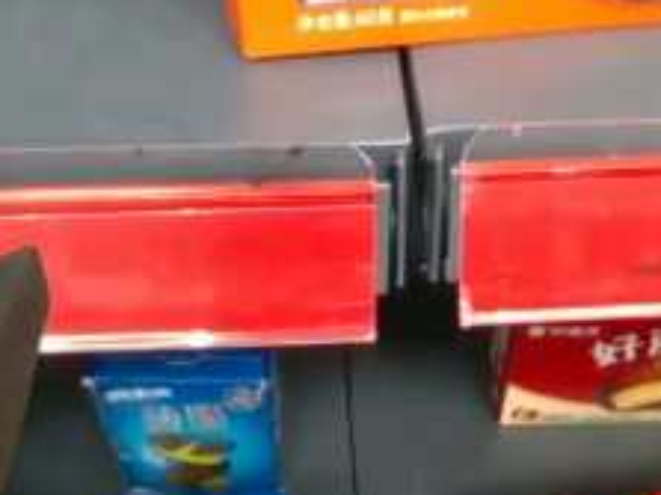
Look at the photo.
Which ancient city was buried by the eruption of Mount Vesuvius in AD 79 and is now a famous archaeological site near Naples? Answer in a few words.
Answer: Pompeii
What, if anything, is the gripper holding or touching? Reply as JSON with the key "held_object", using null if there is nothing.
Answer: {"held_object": null}
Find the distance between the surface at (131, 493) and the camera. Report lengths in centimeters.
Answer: about 60.4cm
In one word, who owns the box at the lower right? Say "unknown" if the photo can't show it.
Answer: Unknown
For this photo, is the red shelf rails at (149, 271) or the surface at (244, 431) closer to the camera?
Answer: the red shelf rails at (149, 271)
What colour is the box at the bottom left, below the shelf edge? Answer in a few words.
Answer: Mostly blue
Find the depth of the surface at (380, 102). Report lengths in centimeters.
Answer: about 23.5cm
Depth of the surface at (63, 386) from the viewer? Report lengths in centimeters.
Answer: about 65.8cm
